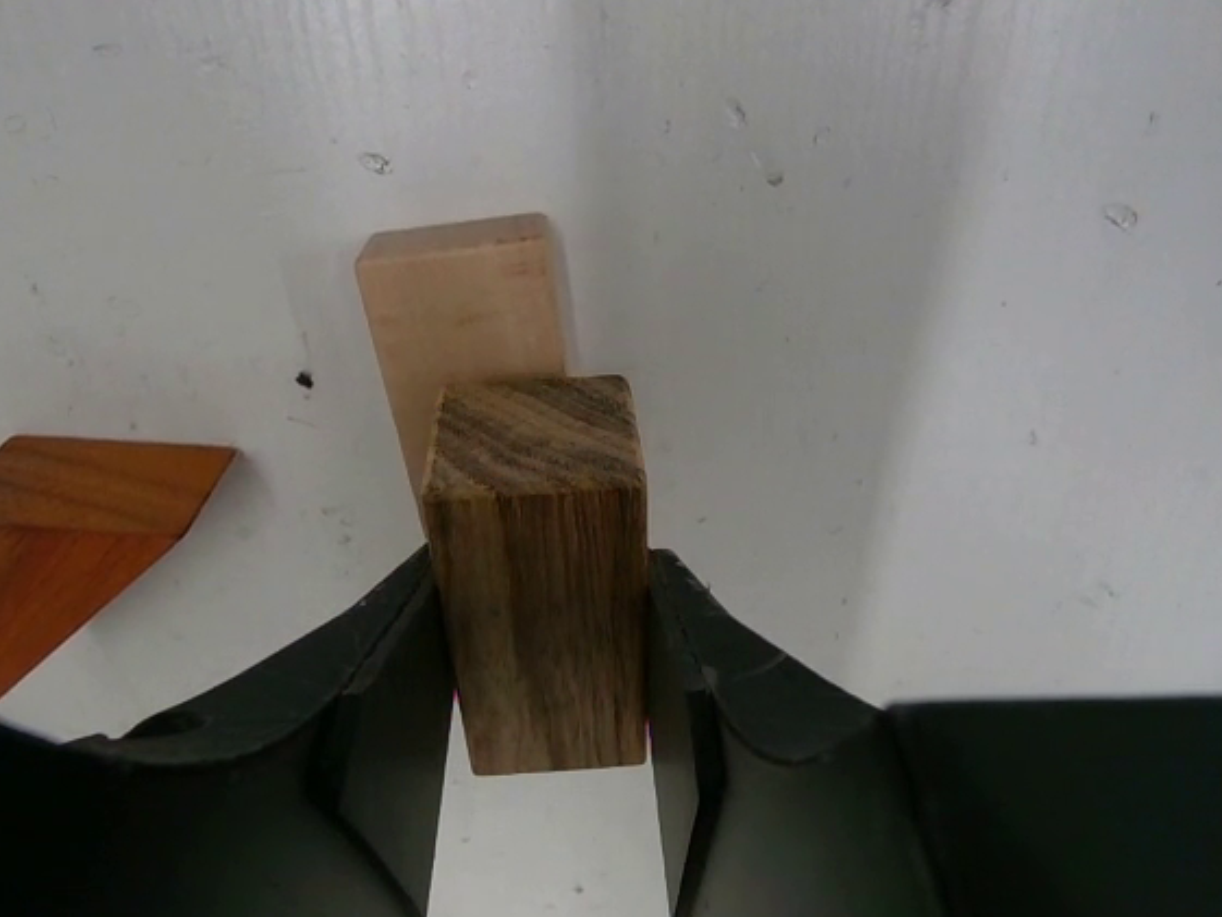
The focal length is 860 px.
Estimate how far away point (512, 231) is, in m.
0.131
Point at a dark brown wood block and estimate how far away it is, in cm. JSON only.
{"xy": [536, 569], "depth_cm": 11.4}
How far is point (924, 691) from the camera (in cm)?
19.8
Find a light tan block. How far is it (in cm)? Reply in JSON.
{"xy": [460, 308], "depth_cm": 13.2}
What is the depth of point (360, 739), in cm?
8.1
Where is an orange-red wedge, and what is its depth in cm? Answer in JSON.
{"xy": [64, 526], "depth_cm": 13.5}
